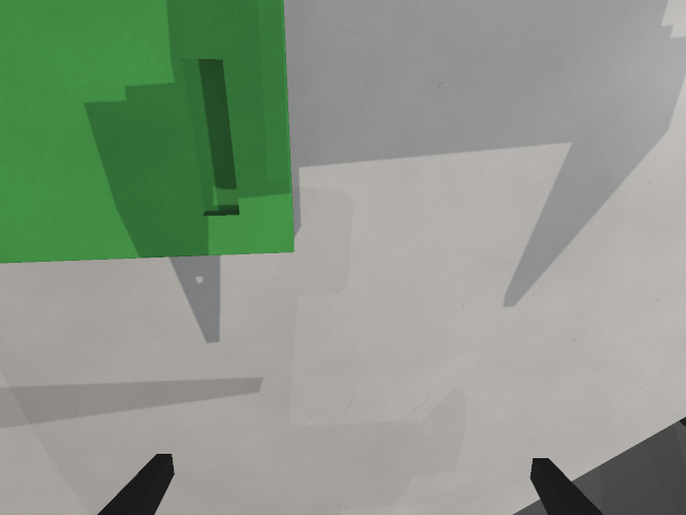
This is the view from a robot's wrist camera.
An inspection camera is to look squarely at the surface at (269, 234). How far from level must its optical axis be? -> roughly 90 deg
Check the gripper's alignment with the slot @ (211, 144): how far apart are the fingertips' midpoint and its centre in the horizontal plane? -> roughly 3.4 inches
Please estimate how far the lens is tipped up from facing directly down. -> roughly 28 deg
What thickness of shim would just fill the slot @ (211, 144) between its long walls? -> roughly 0.4 inches
